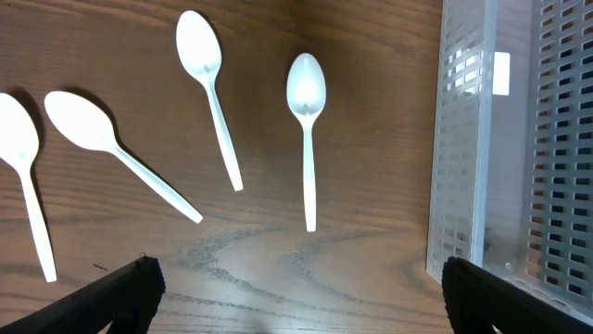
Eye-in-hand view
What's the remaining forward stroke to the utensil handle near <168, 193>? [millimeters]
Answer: 171 mm.
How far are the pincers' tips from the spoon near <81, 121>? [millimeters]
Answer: 272 mm.
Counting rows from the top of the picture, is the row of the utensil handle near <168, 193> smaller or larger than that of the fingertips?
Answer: Smaller.
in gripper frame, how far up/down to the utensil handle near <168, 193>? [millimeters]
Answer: Down 74 mm.
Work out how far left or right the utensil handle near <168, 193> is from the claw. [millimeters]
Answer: Left 122 mm.
